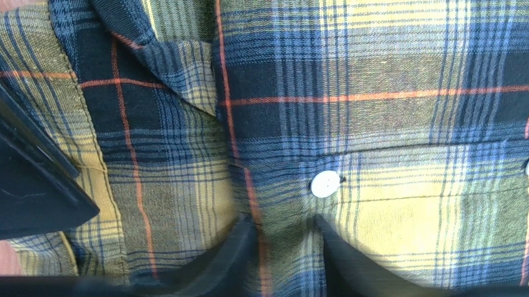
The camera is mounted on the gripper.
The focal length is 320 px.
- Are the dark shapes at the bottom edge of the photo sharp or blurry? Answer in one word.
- Blurry
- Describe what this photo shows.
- A close view of a plaid garment in yellow, navy, blue and white with thin red lines, fastened with small white buttons. A dark, smooth object reaches in from the left edge, and blurry dark shapes appear along the bottom.
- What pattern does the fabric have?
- A plaid pattern
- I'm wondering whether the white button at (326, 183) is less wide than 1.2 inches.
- Yep
